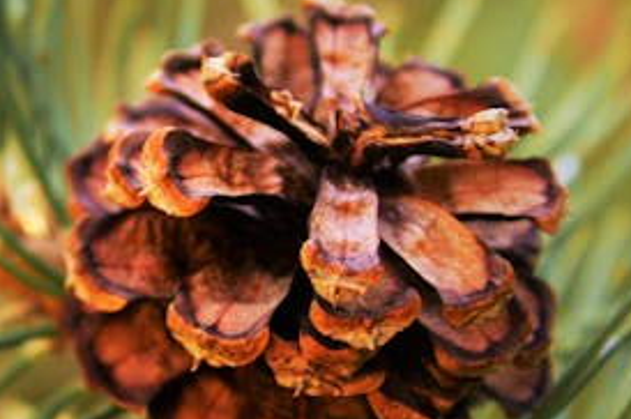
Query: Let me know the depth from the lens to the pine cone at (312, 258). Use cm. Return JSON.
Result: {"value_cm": 17.4}
